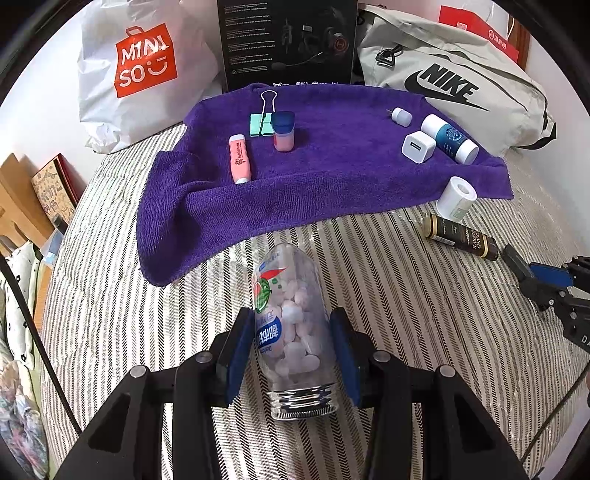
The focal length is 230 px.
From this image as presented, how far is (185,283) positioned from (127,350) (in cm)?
6.5

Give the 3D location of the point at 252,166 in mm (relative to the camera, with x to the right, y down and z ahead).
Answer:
(-36, -81, 192)

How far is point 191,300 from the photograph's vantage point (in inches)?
5.21

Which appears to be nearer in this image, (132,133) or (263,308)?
(263,308)

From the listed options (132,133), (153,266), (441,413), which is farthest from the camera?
(132,133)

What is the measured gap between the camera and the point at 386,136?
22.4 cm

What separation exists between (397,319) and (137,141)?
0.392 m

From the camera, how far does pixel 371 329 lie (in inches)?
4.74

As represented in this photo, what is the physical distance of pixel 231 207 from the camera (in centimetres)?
13.4

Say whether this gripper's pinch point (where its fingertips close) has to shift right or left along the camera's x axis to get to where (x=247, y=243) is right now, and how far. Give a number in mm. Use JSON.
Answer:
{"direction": "left", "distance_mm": 30}

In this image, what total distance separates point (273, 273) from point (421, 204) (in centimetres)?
14.6

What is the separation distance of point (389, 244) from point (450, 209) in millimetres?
71

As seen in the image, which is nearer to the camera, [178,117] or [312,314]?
[312,314]

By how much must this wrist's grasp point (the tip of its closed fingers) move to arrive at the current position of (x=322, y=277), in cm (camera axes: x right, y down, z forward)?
(1.9, -2.1, 0.9)

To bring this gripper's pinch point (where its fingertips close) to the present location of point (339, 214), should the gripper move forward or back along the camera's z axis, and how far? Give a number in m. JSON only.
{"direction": "forward", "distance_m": 0.029}

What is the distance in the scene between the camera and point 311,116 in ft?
0.810

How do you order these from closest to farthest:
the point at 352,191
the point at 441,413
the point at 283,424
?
the point at 441,413, the point at 283,424, the point at 352,191

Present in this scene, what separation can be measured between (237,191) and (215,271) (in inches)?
2.11

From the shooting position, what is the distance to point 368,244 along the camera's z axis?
0.151 metres

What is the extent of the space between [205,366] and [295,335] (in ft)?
0.131

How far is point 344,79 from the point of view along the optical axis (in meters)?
0.295

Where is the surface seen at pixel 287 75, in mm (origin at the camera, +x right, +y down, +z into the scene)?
(-8, -290, 278)

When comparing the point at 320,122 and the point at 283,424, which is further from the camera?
the point at 320,122

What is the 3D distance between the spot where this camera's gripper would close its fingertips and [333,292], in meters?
0.028

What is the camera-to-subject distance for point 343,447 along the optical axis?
8.5 centimetres

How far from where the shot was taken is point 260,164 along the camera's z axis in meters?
0.193

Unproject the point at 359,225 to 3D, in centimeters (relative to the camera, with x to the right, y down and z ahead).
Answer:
(4.9, -2.2, 16.0)
